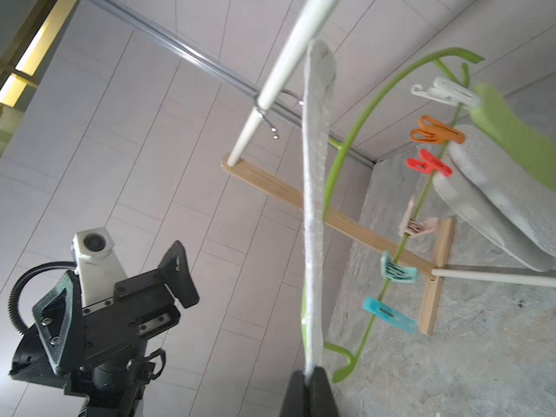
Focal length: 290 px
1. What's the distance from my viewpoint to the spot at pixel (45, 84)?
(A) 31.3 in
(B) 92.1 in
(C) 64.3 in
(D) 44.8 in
A
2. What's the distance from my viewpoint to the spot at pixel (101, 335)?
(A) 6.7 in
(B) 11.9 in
B
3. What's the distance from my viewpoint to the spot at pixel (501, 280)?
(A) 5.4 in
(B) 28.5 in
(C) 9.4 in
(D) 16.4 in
D
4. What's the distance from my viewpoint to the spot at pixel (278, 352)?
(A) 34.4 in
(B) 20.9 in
A
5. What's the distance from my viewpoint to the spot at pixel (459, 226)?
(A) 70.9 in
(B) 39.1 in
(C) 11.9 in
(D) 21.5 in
D
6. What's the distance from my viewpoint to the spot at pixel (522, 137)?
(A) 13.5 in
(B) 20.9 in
A
